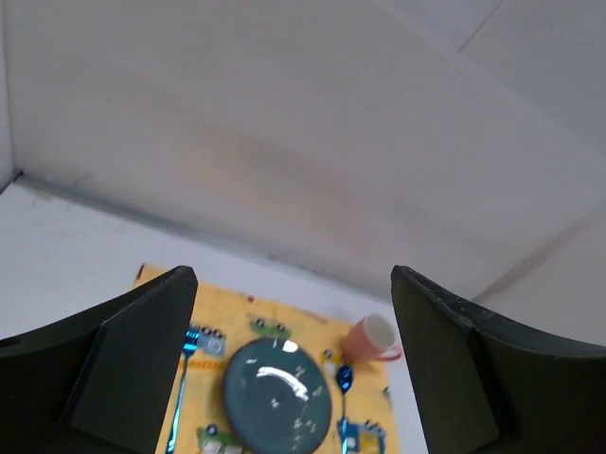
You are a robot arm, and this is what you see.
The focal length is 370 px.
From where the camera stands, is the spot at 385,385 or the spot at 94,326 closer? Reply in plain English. The spot at 94,326 is nearer.
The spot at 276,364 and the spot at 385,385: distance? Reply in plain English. Estimated: 27.4 centimetres.
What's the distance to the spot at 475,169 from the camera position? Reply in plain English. About 74.4 centimetres.
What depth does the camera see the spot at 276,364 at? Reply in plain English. 69.8 centimetres, roughly.
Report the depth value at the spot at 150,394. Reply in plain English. 10.6 centimetres.
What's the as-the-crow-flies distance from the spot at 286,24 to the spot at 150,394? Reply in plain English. approx 56.1 centimetres
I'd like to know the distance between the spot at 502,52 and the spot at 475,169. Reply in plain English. Roughly 23.0 centimetres.
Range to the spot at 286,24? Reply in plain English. The depth is 54.1 centimetres.
